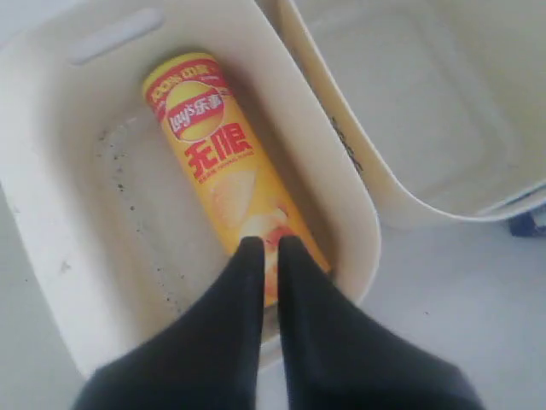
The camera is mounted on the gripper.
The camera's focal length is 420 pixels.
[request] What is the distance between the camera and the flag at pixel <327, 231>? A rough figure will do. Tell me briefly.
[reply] I don't see any flag in this image.
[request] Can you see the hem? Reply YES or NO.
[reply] NO
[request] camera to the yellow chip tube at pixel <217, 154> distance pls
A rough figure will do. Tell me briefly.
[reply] Along the camera's viewing axis, the yellow chip tube at pixel <217, 154> is 32 cm out.
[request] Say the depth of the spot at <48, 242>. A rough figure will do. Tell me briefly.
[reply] Relative to the camera, the spot at <48, 242> sits at a depth of 26 cm.
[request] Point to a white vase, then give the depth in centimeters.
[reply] This image doesn't seem to have a white vase in it.
